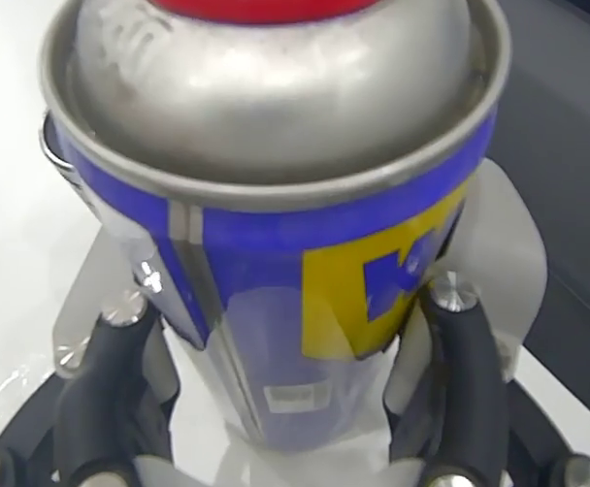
1. distance camera the spot at (445, 363)
Tell me briefly.
Depth: 0.077 metres.
2. Which is nearer to us in this shot, the spot at (399, 144) or the spot at (268, 450)? Tell me briefly.
The spot at (399, 144) sits closer.
3. From the spot at (399, 144), how far is the spot at (480, 451)? Tell me briefly.
They're about 0.045 metres apart.
4. Between the spot at (373, 422) and the spot at (114, 132), which is further from where the shot was taken? Tell me briefly.
Probably the spot at (373, 422).
5. Report the point-to-point distance between the spot at (268, 450) and the spot at (267, 360). Tell me briefly.
The distance is about 0.114 metres.
6. Camera-to-spot at (267, 360) range? Tell me briefly.
0.083 metres, roughly.
7. how far is the spot at (445, 363) from the spot at (373, 422) in real life
Tell me briefly.
About 0.118 metres.
8. Let me know the depth of the spot at (480, 451). Tell me briefly.
It's about 0.067 metres away.
